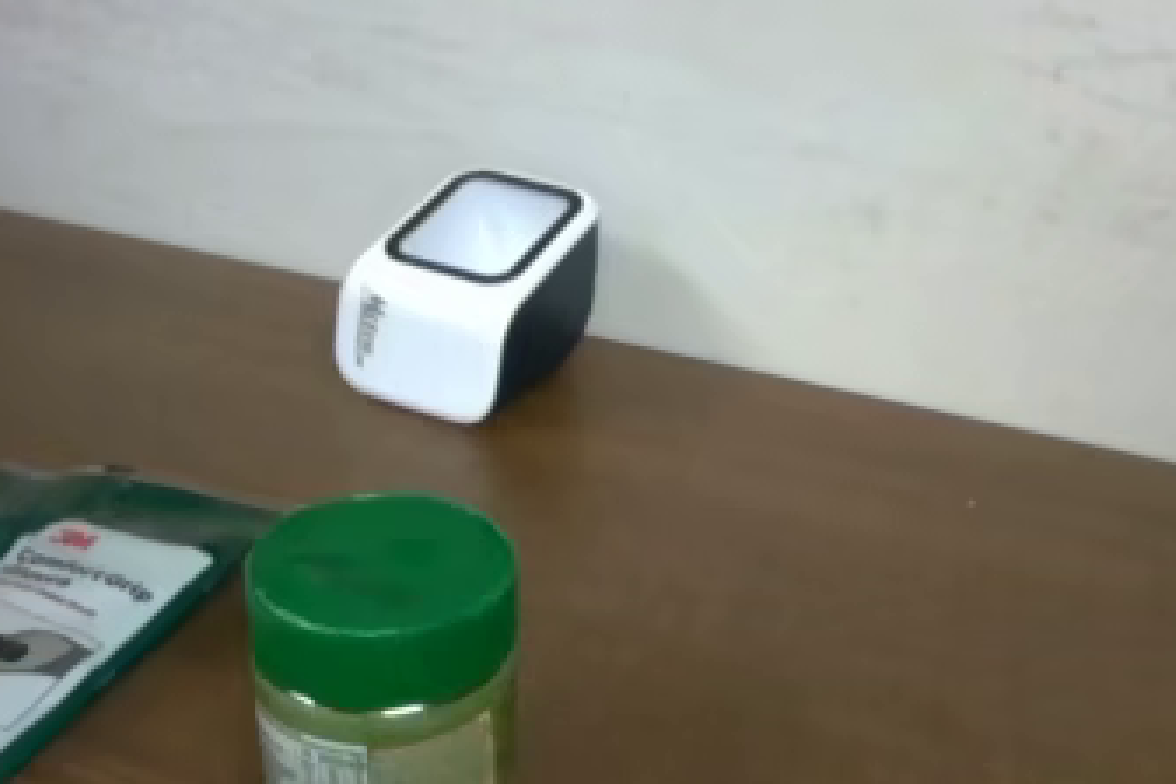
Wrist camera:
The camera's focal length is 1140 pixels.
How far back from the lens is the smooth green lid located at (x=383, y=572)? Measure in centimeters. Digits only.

28.0

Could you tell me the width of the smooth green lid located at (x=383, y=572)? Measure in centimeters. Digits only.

6.2

